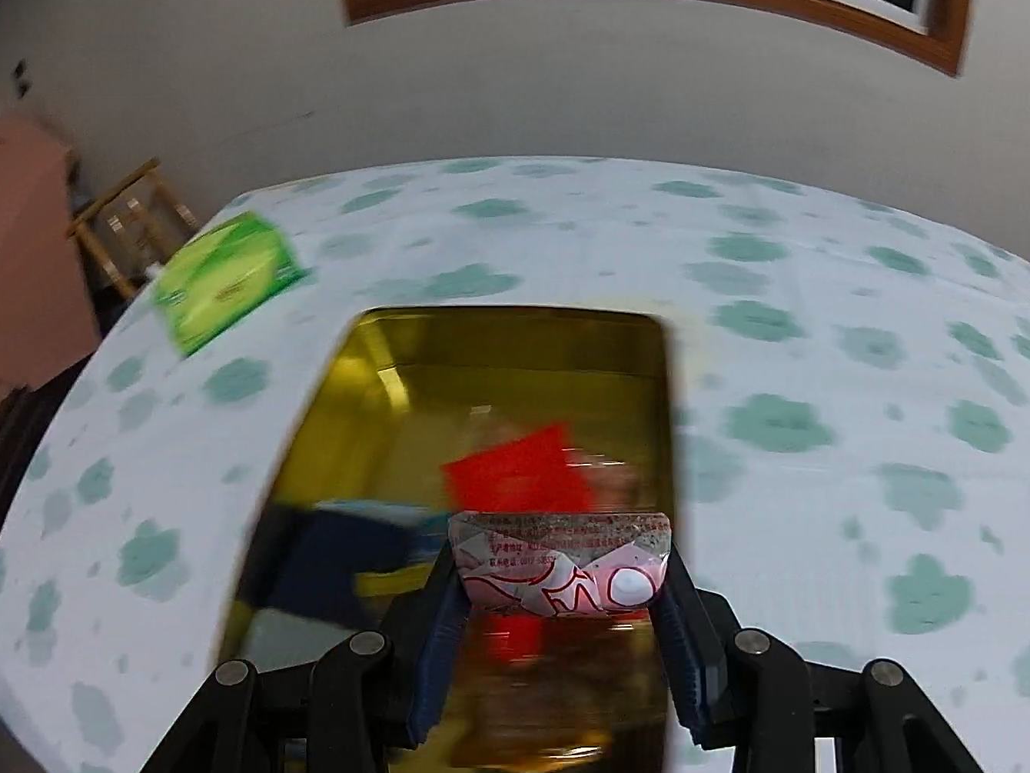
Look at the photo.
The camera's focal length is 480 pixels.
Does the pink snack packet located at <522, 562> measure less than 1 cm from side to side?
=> no
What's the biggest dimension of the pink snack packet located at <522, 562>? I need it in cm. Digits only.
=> 4.7
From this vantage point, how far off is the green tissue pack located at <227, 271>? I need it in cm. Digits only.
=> 31.1
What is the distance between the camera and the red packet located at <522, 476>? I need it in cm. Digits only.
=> 19.2
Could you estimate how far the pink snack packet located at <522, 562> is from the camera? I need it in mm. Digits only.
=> 102
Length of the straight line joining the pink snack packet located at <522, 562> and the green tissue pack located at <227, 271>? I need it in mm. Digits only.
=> 381
